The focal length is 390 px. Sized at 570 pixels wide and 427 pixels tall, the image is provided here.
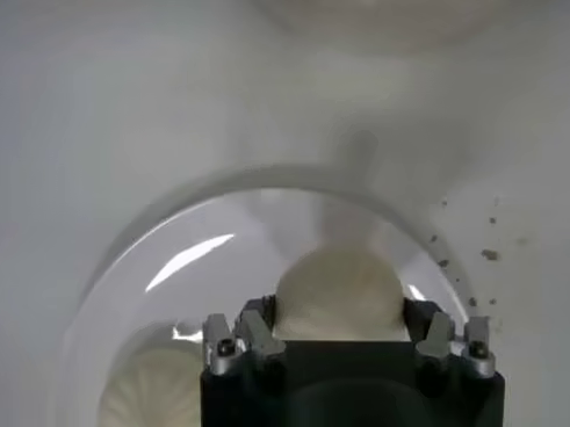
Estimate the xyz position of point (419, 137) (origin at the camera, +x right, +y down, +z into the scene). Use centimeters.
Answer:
(11.4, -6.4, 31.7)

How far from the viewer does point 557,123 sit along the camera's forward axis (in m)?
0.32

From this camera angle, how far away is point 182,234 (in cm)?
29.3

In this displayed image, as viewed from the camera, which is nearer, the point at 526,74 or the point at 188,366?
the point at 188,366

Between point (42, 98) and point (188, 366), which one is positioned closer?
point (188, 366)

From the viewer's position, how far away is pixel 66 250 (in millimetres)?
315

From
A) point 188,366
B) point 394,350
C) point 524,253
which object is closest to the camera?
point 394,350

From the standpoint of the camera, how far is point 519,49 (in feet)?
1.05

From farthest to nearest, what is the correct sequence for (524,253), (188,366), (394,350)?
(524,253) → (188,366) → (394,350)

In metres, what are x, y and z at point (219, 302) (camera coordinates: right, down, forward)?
(-0.049, 0.069, 0.302)

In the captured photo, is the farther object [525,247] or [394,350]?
[525,247]

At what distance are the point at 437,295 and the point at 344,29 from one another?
0.23 m

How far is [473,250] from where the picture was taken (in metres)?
0.31

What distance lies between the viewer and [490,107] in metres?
0.32

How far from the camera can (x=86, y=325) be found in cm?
28.6

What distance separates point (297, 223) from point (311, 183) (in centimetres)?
3.8

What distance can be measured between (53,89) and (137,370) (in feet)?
0.75

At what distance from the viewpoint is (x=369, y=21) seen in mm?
326

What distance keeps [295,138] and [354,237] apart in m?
0.10

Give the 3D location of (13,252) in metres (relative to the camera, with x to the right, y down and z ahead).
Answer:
(-0.208, 0.030, 0.316)

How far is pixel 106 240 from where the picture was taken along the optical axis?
31.5cm

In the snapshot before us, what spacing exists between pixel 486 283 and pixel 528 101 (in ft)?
0.54

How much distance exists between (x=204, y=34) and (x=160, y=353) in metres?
0.25
